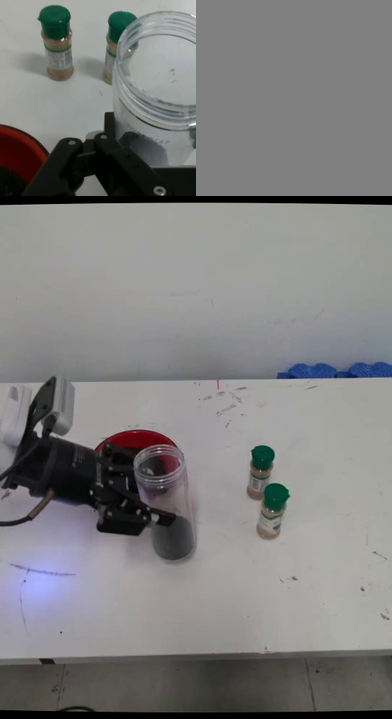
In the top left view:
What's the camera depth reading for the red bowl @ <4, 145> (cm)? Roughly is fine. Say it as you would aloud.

twenty-seven centimetres

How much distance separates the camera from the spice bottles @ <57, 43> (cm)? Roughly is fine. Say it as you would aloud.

thirty-two centimetres

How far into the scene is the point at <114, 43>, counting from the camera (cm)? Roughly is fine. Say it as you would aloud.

thirty-two centimetres

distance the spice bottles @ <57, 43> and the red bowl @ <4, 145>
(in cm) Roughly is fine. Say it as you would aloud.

thirteen centimetres

